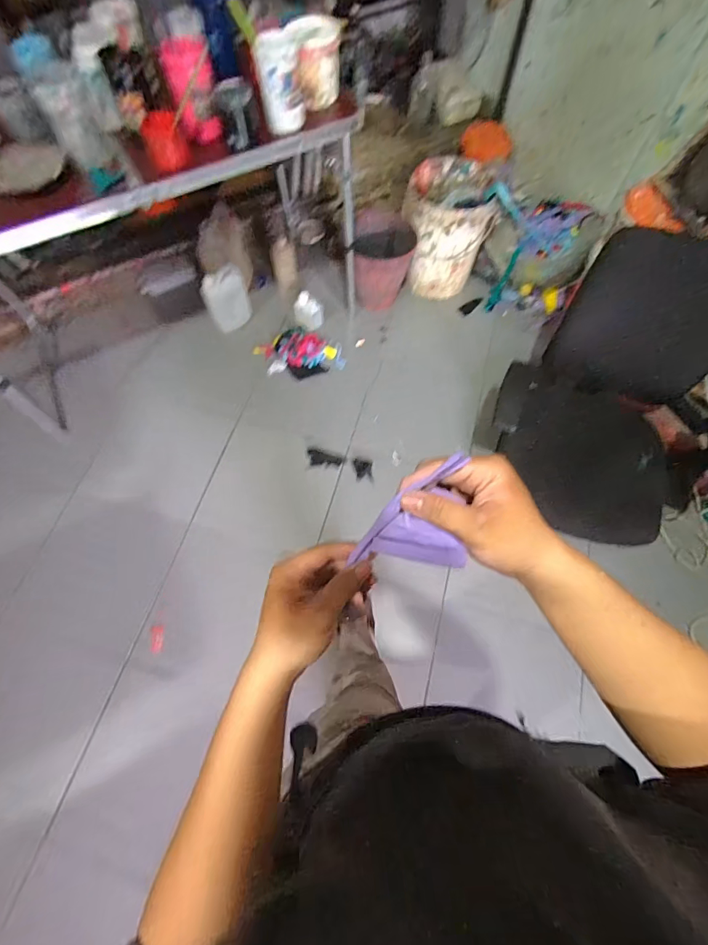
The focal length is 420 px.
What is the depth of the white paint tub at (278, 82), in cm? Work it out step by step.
Edges: (270, 29), (288, 135)
Real size ≈ 23.7 cm
Size in the image = sqrt((288 - 270)^2 + (135 - 29)^2) = 108 px
Distance = focal length * real size / size in the image = 420 * 23.7 / 108 = 92.2 cm
